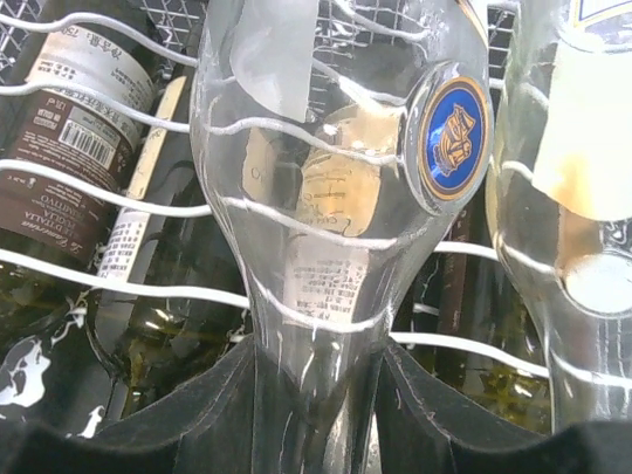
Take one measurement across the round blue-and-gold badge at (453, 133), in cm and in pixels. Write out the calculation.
Physical span ~ 2.9 cm
Edges: (445, 200), (460, 78)
Span in the image = sqrt((460 - 445)**2 + (200 - 78)**2) = 123 px
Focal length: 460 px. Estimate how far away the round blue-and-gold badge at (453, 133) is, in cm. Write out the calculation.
Depth = focal length * physical span / span in the image = 460 * 2.9 / 123 = 10.8 cm
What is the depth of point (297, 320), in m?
0.114
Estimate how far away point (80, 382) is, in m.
0.278
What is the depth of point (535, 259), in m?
0.158
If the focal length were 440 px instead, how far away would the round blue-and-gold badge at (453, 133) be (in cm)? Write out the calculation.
Depth = focal length * physical span / span in the image = 440 * 2.9 / 123 = 10.4 cm
